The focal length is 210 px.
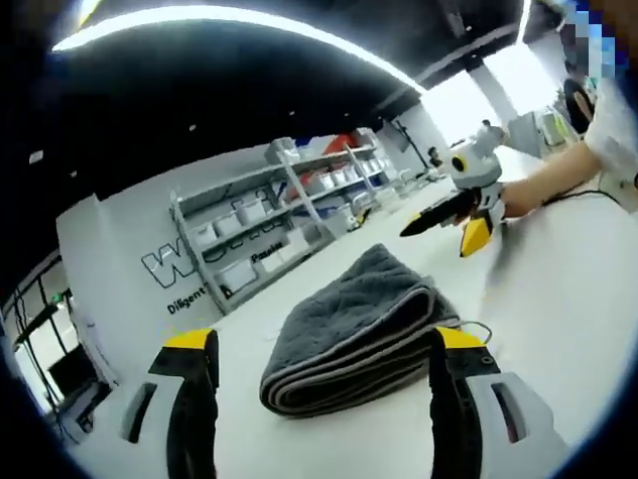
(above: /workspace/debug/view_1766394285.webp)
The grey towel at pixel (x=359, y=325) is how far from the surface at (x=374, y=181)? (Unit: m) 5.03 m
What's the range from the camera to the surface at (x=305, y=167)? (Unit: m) 3.36 m
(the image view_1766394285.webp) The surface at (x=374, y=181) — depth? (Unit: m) 4.81 m
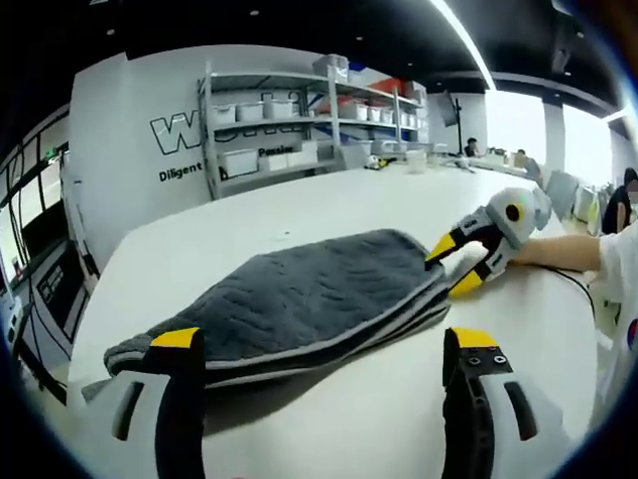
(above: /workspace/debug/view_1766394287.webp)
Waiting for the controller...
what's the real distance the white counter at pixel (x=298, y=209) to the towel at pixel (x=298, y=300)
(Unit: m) 0.44 m
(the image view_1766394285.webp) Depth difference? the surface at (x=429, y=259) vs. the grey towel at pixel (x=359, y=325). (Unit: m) 0.16 m
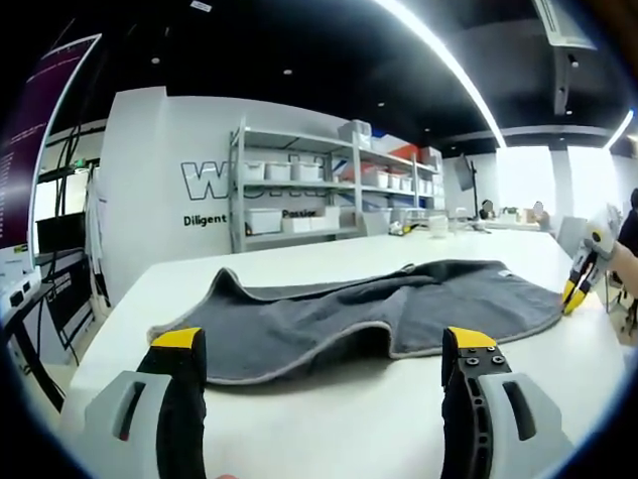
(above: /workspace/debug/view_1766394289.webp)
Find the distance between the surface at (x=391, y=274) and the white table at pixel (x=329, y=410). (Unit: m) 0.29 m
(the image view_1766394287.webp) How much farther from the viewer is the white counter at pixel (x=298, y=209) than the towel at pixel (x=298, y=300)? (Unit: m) 0.41 m
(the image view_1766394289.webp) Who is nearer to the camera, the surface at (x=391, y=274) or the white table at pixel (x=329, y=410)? the white table at pixel (x=329, y=410)
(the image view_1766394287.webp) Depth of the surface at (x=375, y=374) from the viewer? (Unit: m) 0.15 m
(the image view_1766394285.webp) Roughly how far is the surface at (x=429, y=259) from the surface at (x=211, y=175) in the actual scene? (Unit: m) 3.03 m
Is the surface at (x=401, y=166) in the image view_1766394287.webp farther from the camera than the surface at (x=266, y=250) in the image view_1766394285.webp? no
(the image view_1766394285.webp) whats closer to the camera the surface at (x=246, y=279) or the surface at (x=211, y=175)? the surface at (x=246, y=279)
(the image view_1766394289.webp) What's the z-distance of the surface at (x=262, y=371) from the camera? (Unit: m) 0.17 m
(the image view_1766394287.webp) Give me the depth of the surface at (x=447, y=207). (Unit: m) 0.52 m
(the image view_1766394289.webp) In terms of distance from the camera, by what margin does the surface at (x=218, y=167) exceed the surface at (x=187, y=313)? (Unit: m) 2.00 m
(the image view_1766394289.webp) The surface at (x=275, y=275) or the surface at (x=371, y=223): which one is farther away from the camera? the surface at (x=371, y=223)
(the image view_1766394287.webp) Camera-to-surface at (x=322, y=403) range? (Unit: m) 0.13 m
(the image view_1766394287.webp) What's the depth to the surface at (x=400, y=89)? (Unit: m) 3.85 m
